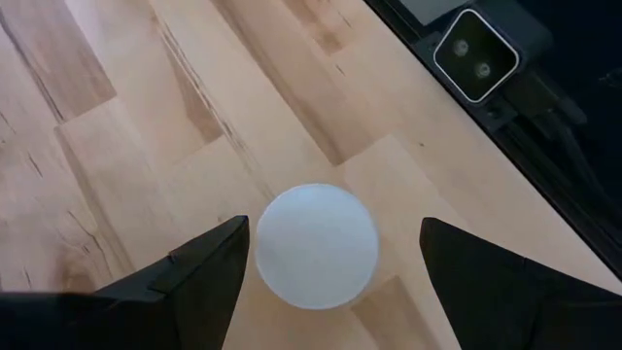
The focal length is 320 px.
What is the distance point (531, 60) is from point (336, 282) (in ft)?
0.488

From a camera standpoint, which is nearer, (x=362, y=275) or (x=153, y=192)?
(x=362, y=275)

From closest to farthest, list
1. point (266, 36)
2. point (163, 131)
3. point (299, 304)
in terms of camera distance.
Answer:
point (299, 304) → point (163, 131) → point (266, 36)

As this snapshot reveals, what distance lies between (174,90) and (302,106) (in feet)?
0.275

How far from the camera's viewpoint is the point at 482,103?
18.8 cm

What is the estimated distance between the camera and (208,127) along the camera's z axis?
19.5cm

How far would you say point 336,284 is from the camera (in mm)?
106

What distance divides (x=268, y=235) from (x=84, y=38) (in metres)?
0.209

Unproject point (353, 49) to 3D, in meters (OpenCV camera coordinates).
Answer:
(0.028, -0.088, 0.214)

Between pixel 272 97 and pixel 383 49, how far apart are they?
3.29 inches

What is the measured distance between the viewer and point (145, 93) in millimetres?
201

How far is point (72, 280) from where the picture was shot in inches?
6.59

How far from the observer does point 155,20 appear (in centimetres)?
22.0

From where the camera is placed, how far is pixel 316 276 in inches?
4.20

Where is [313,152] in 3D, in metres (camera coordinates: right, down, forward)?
(0.000, -0.015, 0.191)

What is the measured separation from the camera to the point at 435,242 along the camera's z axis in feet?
0.311

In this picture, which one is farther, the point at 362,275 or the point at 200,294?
the point at 362,275

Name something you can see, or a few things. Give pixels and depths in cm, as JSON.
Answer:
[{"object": "white cap", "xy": [318, 246], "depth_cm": 10.9}]
